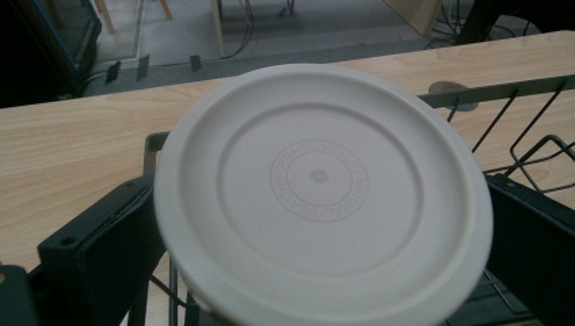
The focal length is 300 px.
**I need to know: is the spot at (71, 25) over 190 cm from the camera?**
no

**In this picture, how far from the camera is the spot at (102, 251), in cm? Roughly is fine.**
6 cm

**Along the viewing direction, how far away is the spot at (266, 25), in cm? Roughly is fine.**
171 cm

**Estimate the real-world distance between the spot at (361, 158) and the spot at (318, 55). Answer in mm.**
1559 mm

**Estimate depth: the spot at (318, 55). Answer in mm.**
1520 mm

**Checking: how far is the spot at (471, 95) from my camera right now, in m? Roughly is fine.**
0.14 m

